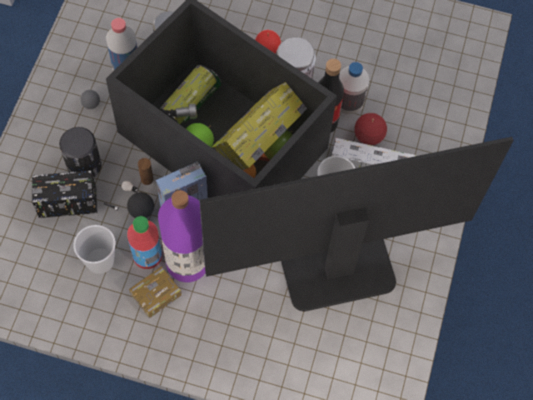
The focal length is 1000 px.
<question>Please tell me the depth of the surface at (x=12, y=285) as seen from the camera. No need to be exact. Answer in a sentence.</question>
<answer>The picture puts the surface at (x=12, y=285) at a depth of 2.0 m.</answer>
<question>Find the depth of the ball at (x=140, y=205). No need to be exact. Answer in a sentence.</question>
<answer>Seen from the camera, the ball at (x=140, y=205) lies at a depth of 2.0 m.</answer>
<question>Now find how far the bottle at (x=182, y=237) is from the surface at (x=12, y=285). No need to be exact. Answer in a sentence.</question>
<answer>The surface at (x=12, y=285) and the bottle at (x=182, y=237) sit about 0.4 m from each other.</answer>
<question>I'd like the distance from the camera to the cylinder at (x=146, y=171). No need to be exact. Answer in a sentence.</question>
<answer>Relative to the camera, the cylinder at (x=146, y=171) sits at a depth of 2.1 m.</answer>
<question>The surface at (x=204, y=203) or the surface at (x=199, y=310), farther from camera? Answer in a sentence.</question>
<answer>Of the surface at (x=204, y=203) and the surface at (x=199, y=310), the more distant from the viewpoint is the surface at (x=199, y=310).</answer>
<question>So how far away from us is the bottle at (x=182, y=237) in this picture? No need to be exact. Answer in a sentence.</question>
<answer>The distance from the camera to the bottle at (x=182, y=237) is 1.8 m.</answer>
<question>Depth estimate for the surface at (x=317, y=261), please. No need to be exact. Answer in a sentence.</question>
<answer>The camera depth at the surface at (x=317, y=261) is 2.1 m.</answer>
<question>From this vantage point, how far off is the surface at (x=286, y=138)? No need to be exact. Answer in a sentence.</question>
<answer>The surface at (x=286, y=138) has a depth from the camera of 2.1 m.</answer>
